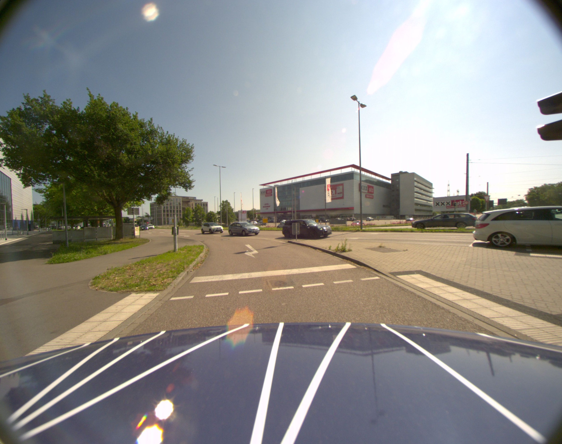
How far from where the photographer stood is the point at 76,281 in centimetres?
616

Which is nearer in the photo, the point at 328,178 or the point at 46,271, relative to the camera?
the point at 46,271

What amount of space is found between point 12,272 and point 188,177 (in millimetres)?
13460

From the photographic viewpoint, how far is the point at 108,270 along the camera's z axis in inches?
297

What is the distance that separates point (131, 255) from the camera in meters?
10.7

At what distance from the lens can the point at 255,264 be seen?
7.62 meters

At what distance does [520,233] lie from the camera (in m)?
7.31

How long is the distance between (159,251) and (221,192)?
2836 centimetres

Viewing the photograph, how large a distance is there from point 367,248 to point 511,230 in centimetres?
506

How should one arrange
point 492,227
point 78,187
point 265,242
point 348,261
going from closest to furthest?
point 348,261 < point 492,227 < point 265,242 < point 78,187

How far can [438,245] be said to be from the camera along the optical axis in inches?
372

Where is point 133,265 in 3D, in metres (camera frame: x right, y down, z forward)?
(-6.35, 1.74, 8.40)

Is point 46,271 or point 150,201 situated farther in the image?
point 150,201

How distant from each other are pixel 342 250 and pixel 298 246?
11.9 ft

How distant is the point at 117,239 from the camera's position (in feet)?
56.3

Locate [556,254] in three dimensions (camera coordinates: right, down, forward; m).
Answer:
(9.10, 1.02, 6.55)

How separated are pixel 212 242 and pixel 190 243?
1.82 metres

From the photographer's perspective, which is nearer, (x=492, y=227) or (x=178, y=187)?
(x=492, y=227)

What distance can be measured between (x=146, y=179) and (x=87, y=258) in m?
6.43

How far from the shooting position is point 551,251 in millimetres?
7007

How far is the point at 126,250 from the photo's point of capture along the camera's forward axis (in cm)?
1211

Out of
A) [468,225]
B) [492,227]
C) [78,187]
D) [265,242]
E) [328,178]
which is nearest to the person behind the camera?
[492,227]

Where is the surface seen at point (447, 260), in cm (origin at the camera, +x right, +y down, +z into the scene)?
(536, 118, 639)
